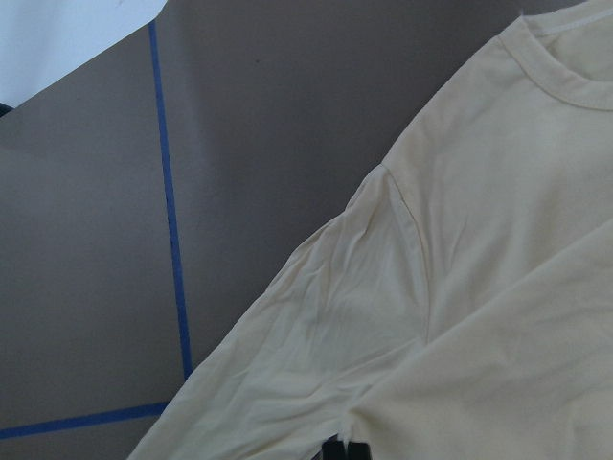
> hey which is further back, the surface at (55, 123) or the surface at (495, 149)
surface at (55, 123)
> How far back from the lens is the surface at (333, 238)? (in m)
0.342
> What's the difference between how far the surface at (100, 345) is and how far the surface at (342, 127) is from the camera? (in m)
0.078
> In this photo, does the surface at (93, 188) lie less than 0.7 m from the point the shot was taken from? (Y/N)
Y
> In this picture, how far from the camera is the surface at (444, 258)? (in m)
0.301
